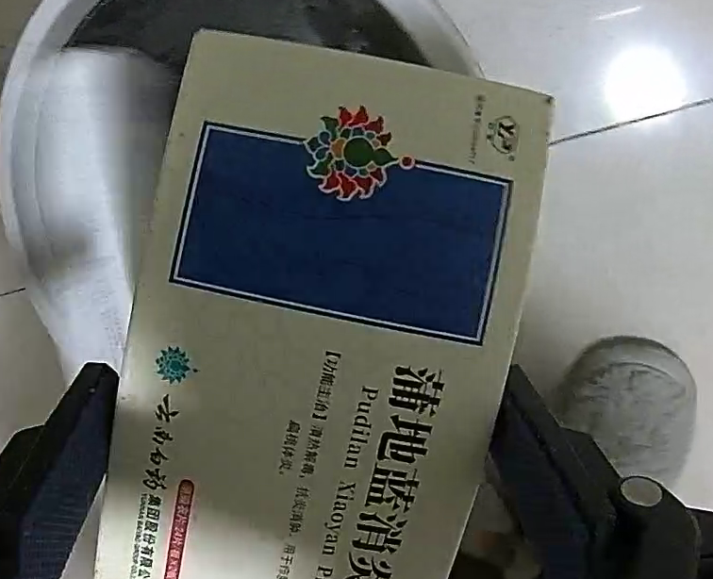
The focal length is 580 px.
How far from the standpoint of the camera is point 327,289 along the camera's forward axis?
0.363 feet

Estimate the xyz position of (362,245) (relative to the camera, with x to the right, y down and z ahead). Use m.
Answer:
(0.001, -0.008, 0.110)

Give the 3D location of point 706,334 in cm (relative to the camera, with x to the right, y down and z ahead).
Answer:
(27.6, 4.2, 39.8)

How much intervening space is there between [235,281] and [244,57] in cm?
4.4

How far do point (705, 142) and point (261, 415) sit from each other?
0.384 meters

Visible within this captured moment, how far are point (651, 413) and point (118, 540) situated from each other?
39.0 cm

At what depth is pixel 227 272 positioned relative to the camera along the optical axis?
4.29 inches

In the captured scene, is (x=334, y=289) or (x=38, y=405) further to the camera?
(x=38, y=405)

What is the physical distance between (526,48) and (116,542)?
1.263ft

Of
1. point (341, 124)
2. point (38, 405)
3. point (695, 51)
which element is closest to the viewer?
point (341, 124)

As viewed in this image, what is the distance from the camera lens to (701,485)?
1.438 feet

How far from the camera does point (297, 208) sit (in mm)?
109

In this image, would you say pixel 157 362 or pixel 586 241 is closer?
pixel 157 362

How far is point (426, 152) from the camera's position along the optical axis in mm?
110

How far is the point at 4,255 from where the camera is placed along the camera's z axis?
23.79 inches

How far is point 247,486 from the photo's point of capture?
11.4 cm

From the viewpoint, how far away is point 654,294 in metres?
0.403

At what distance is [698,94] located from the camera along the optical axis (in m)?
0.346

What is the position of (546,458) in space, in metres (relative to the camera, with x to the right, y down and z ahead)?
(0.031, 0.028, 0.089)

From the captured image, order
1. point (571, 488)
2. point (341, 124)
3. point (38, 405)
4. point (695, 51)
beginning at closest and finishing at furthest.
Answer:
1. point (571, 488)
2. point (341, 124)
3. point (695, 51)
4. point (38, 405)

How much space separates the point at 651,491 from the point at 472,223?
61 mm

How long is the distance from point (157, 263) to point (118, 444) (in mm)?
39

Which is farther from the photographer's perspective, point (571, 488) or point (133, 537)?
point (133, 537)
